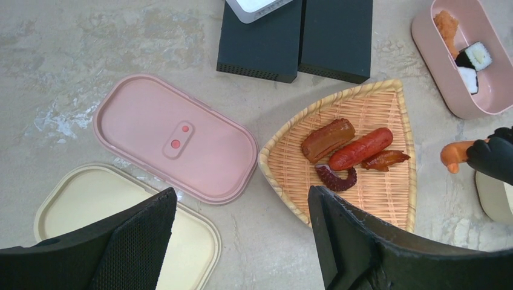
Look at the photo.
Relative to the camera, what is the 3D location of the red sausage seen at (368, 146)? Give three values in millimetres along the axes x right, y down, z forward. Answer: [134, -1, 322]
